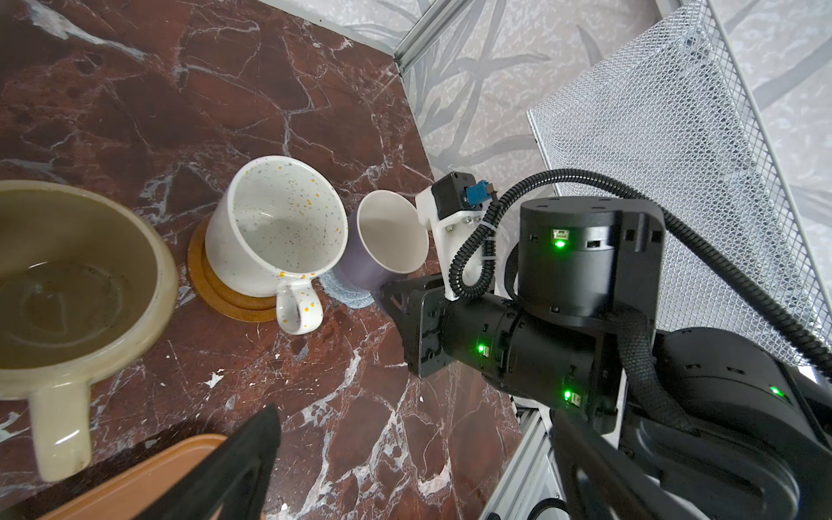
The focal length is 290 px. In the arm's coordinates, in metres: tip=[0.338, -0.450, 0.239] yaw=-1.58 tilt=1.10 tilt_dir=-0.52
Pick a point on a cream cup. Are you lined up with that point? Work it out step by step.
Cream cup: at (67, 293)
Where the gripper would land if lowered vertically: (221, 412)
Error right in the image ~ -0.109 m
Error up in the image ~ 0.071 m
Image right, in the arm's axes = (cos(yaw), sin(yaw)) = (cos(-1.58), sin(-1.58)) = (-0.009, -1.000)
Image up, in the arm's axes = (-sin(yaw), cos(yaw)) = (1.000, -0.009)
Move = error right * image right + error up * image up = -0.109 * (-0.009, -1.000) + 0.071 * (1.000, -0.009) = (0.072, 0.108) m
New position = tip + move = (0.338, -0.450) + (0.072, 0.108) = (0.410, -0.342) m
Length of the move = sqrt(0.072**2 + 0.108**2) = 0.130 m
Lined up (within 0.02 m)? 0.130 >= 0.02, so no
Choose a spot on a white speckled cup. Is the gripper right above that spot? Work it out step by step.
White speckled cup: at (274, 234)
Where the gripper would land if lowered vertically: (221, 412)
Error right in the image ~ 0.008 m
Error up in the image ~ 0.151 m
Image right, in the arm's axes = (cos(yaw), sin(yaw)) = (cos(-1.58), sin(-1.58)) = (-0.009, -1.000)
Image up, in the arm's axes = (-sin(yaw), cos(yaw)) = (1.000, -0.009)
Move = error right * image right + error up * image up = 0.008 * (-0.009, -1.000) + 0.151 * (1.000, -0.009) = (0.151, -0.009) m
New position = tip + move = (0.338, -0.450) + (0.151, -0.009) = (0.489, -0.459) m
Length of the move = sqrt(0.151**2 + (-0.009)**2) = 0.151 m
Lined up (within 0.02 m)? 0.151 >= 0.02, so no
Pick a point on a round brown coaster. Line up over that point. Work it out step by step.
Round brown coaster: at (234, 301)
Where the gripper would land if lowered vertically: (221, 412)
Error right in the image ~ -0.012 m (measured parallel to the ground, though from here the point appears right of the landing spot)
Error up in the image ~ 0.083 m
Image right, in the arm's axes = (cos(yaw), sin(yaw)) = (cos(-1.58), sin(-1.58)) = (-0.009, -1.000)
Image up, in the arm's axes = (-sin(yaw), cos(yaw)) = (1.000, -0.009)
Move = error right * image right + error up * image up = -0.012 * (-0.009, -1.000) + 0.083 * (1.000, -0.009) = (0.083, 0.011) m
New position = tip + move = (0.338, -0.450) + (0.083, 0.011) = (0.421, -0.439) m
Length of the move = sqrt(0.083**2 + 0.011**2) = 0.084 m
Lined up before moving (within 0.02 m)? 0.084 >= 0.02, so no
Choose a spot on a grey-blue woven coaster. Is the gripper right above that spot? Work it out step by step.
Grey-blue woven coaster: at (349, 295)
Where the gripper would land if lowered vertically: (221, 412)
Error right in the image ~ 0.104 m
Error up in the image ~ 0.114 m
Image right, in the arm's axes = (cos(yaw), sin(yaw)) = (cos(-1.58), sin(-1.58)) = (-0.009, -1.000)
Image up, in the arm's axes = (-sin(yaw), cos(yaw)) = (1.000, -0.009)
Move = error right * image right + error up * image up = 0.104 * (-0.009, -1.000) + 0.114 * (1.000, -0.009) = (0.113, -0.105) m
New position = tip + move = (0.338, -0.450) + (0.113, -0.105) = (0.451, -0.555) m
Length of the move = sqrt(0.113**2 + (-0.105)**2) = 0.154 m
Lined up (within 0.02 m)? 0.154 >= 0.02, so no
